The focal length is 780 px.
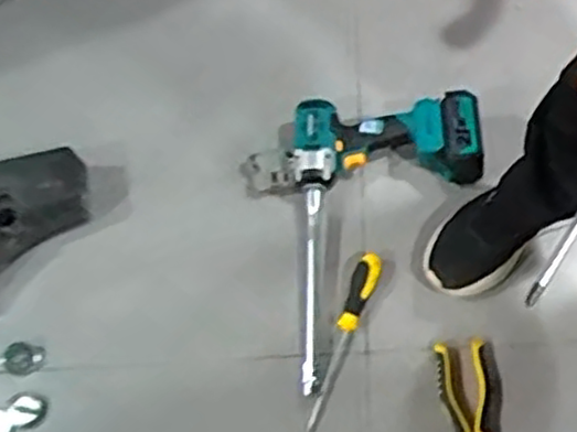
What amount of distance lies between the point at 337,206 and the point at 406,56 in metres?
0.27

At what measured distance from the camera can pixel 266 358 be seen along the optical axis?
102.0cm

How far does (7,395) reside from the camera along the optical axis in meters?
1.04

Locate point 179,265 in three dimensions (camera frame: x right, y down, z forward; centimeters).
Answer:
(-14.3, 6.6, 108.2)

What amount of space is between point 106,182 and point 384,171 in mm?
383

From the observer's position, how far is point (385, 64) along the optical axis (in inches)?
46.25

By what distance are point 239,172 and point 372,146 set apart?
197 mm

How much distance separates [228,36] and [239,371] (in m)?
0.50

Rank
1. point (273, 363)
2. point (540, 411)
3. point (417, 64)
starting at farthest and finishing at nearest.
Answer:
point (417, 64) → point (273, 363) → point (540, 411)

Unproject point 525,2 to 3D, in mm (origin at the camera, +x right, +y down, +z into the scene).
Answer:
(361, -327, 1154)

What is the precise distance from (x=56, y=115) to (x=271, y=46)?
0.32 metres

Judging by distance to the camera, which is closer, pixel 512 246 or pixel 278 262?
pixel 512 246

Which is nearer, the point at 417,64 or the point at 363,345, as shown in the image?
the point at 363,345

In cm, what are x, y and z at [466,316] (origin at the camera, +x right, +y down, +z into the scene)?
(22.7, 13.0, 98.2)

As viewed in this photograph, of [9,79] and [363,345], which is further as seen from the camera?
[9,79]

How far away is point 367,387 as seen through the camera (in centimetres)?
97.0

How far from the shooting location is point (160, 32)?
47.69 inches

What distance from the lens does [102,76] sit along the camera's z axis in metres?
1.18

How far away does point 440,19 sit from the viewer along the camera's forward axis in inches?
46.71

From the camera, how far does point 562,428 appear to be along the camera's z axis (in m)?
0.91

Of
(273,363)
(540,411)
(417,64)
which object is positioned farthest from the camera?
(417,64)

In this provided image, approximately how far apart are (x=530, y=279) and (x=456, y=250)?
11.8cm

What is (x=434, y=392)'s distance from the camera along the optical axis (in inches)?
37.29
